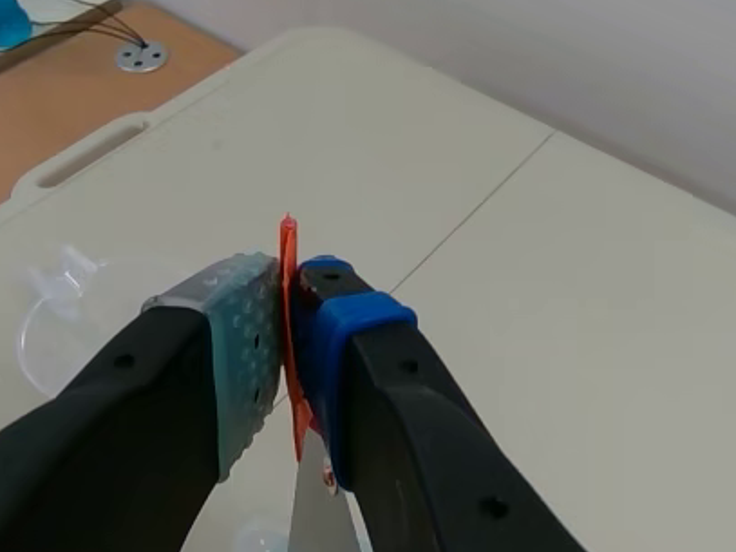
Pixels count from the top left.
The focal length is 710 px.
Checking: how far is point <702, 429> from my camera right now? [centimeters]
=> 42.5 centimeters
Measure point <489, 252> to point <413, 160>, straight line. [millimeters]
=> 107 millimeters
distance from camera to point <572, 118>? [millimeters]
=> 726 millimeters
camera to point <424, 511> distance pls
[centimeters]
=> 6.8 centimeters
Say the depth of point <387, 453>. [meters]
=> 0.084 meters
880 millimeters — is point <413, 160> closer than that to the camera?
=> Yes
